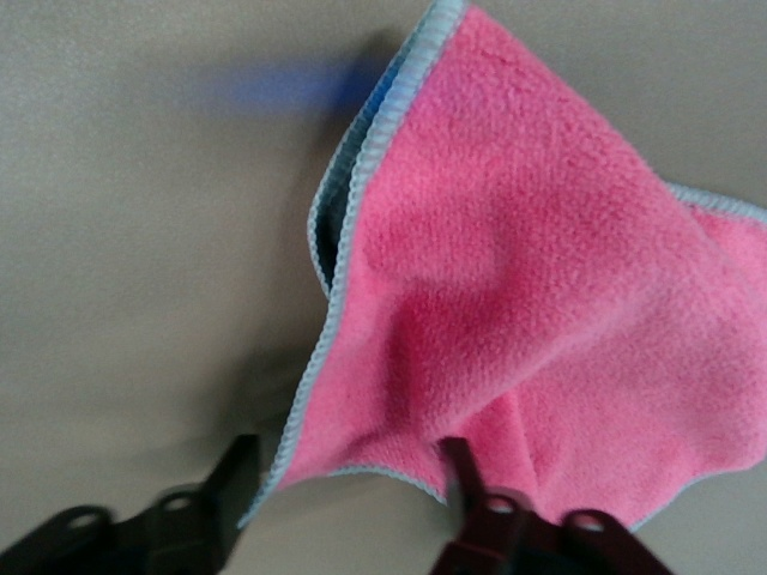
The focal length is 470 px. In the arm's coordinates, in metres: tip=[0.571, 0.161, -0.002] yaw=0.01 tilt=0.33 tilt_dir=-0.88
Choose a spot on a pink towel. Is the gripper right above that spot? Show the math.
Pink towel: at (544, 304)
Going straight down, the gripper lands at: (356, 458)
Error right in the picture ≈ 0.050 m
Error up in the picture ≈ 0.066 m
Picture right, in the arm's axes = (cos(yaw), sin(yaw)) = (cos(0.01), sin(0.01)) = (1.000, 0.010)
Picture up, in the arm's axes = (-sin(yaw), cos(yaw)) = (-0.010, 1.000)
Move = error right × picture right + error up × picture up = 0.050 × (1.000, 0.010) + 0.066 × (-0.010, 1.000) = (0.049, 0.067) m
New position = tip + move = (0.571, 0.161) + (0.049, 0.067) = (0.620, 0.228) m
Length of the move = √(0.049² + 0.067²) = 0.083 m
Lined up (within 0.02 m)? 0.083 ≥ 0.02, so no
